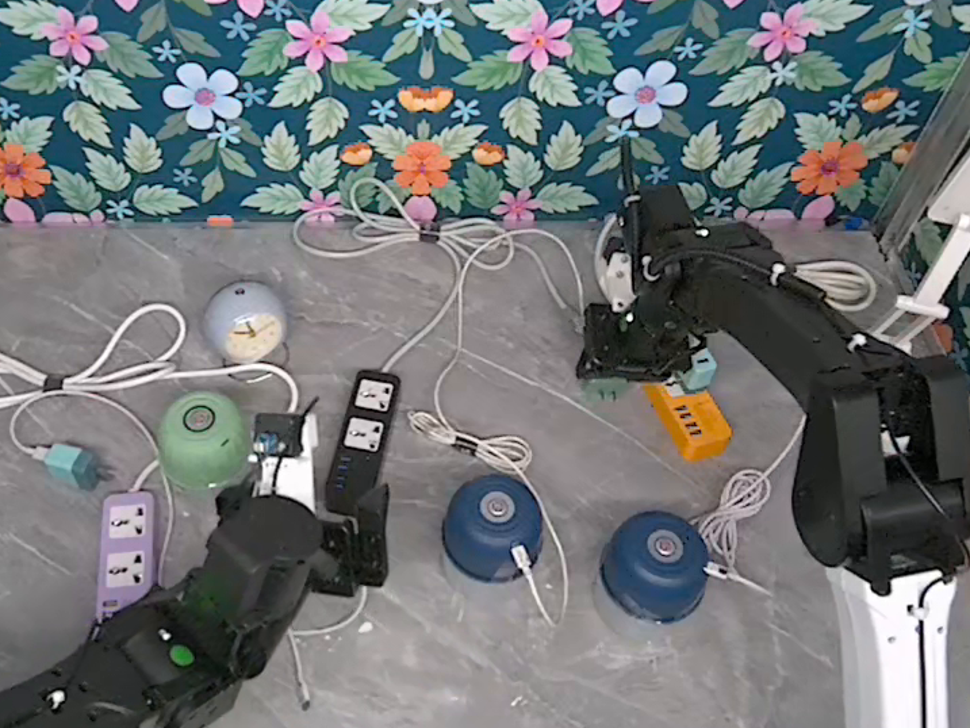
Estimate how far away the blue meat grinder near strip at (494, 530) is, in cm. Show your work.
True size ≈ 8.7 cm
Endpoints: (444, 530), (544, 530)
Size in the image = 544 - 444 = 100 px
Focal length ≈ 990 px
Depth = focal length * true size / size in the image = 990 * 8.7 / 100 = 86.1 cm
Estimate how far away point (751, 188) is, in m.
1.224
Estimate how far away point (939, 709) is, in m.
0.638
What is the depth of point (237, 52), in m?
1.081
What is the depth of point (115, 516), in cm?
94.9
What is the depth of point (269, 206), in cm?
124.6
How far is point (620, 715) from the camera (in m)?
0.861
